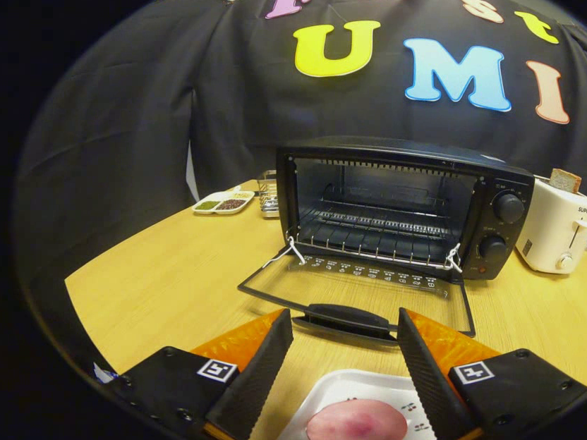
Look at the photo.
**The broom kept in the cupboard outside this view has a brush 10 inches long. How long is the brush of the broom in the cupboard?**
The broom's brush is 10 inches long.

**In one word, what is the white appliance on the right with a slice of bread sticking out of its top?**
Toaster

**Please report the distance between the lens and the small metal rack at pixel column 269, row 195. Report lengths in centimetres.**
48.9 centimetres

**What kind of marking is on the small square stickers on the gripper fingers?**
Black-and-white square marker pattern

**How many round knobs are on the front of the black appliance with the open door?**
There are two round knobs.

